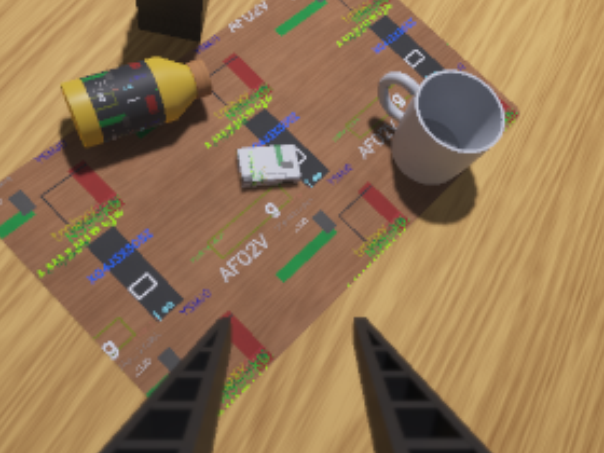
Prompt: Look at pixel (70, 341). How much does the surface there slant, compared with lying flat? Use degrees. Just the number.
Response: 0

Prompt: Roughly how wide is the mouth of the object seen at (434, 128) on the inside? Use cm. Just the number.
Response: 7.3

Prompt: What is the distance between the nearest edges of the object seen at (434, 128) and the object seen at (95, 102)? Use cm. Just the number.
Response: 14.5

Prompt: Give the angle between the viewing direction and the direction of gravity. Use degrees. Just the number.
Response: 25

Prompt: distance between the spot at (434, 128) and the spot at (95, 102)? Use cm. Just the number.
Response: 30.2

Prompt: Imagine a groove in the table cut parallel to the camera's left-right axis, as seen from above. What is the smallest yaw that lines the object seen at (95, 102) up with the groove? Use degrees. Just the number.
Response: 27

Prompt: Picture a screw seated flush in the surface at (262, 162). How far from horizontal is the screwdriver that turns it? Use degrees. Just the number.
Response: 90

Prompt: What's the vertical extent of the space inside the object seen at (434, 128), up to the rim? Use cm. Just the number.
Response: 6.2

